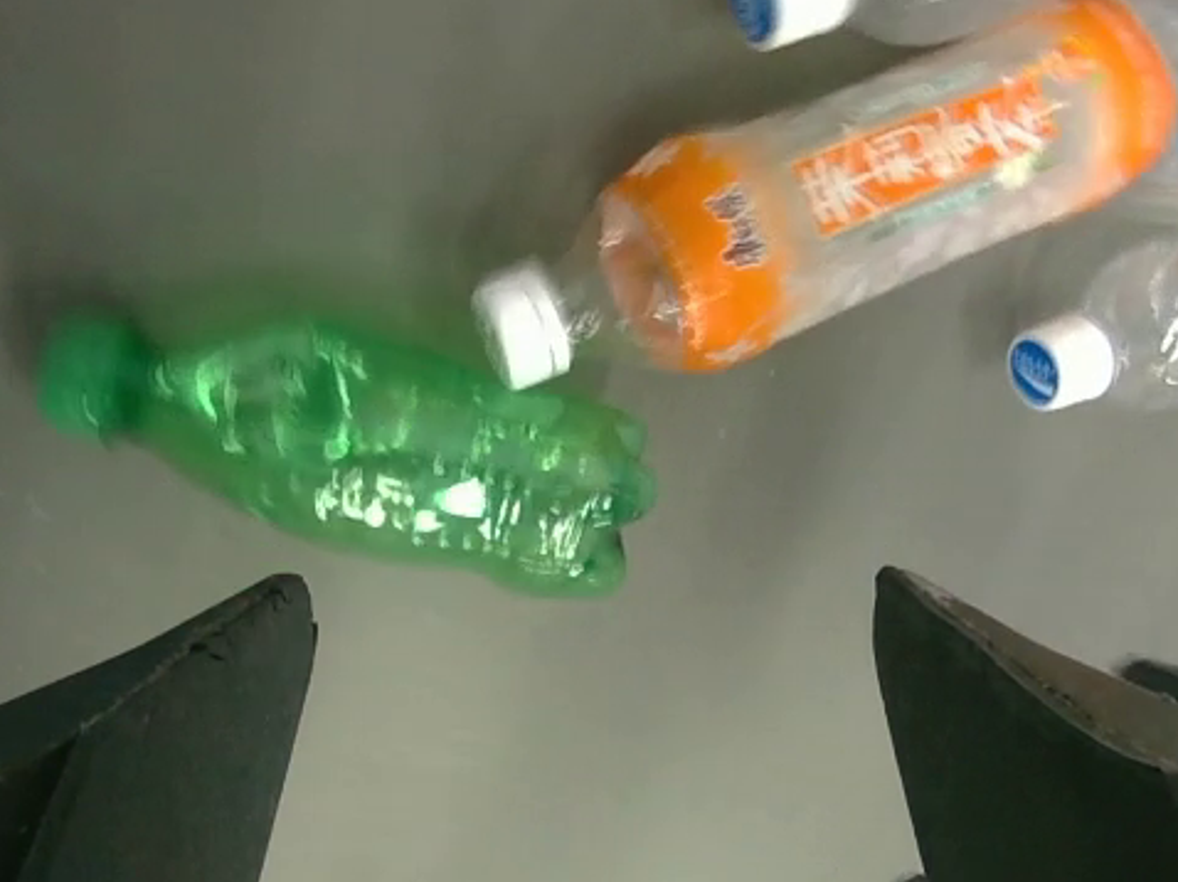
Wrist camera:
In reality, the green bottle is 2in wide.
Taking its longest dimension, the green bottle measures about 6in.
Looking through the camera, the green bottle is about 10in away.
